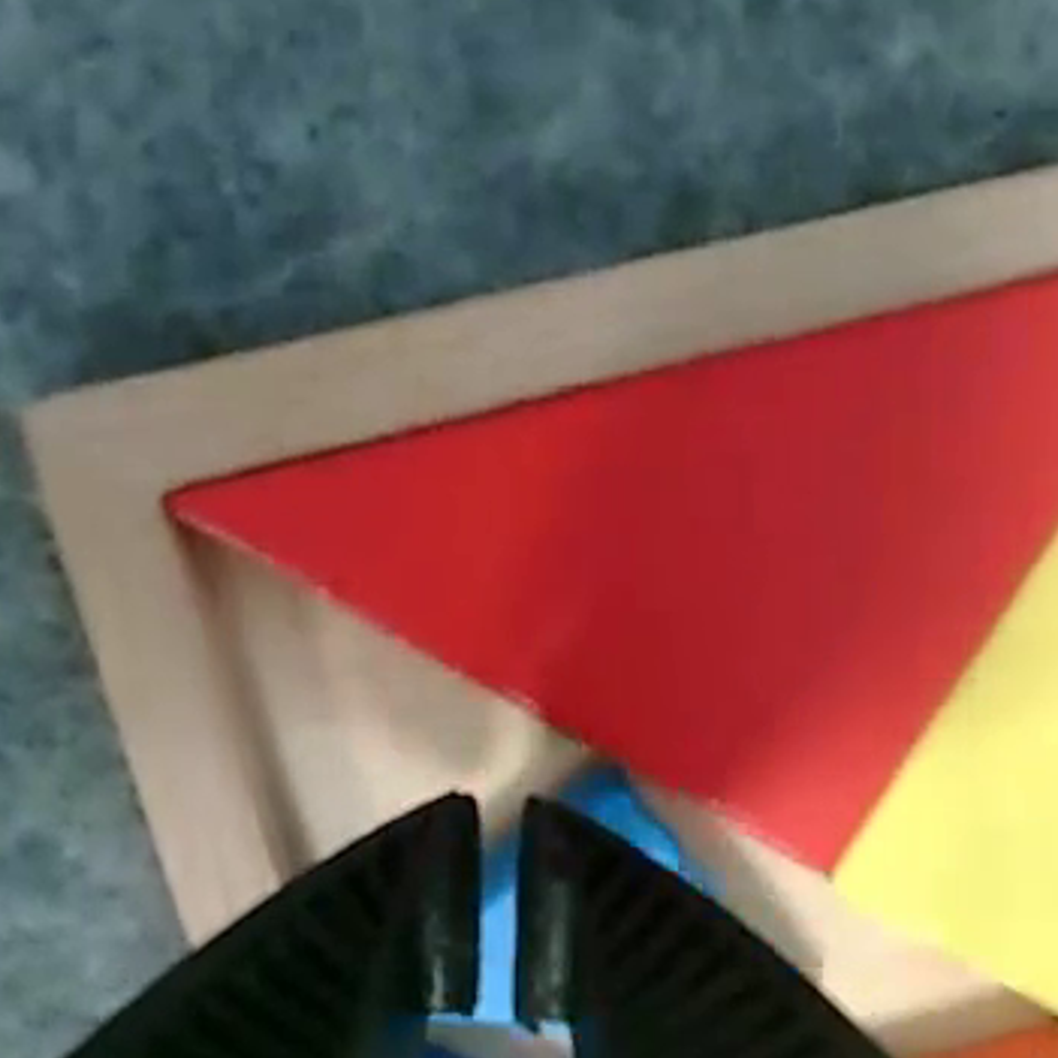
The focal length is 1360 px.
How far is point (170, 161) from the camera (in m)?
0.120
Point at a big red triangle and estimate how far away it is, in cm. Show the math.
Position in the image: (730, 565)
Opposite edges: (697, 363), (819, 867)
Apparent span = √((819 - 697)² + (867 - 363)²) = 519 px
Real span ≈ 4.8 cm
Depth = focal length · real span / apparent span = 1360 · 4.8 / 519 = 12.6 cm
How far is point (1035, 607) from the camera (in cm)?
12.4
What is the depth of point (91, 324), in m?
0.122
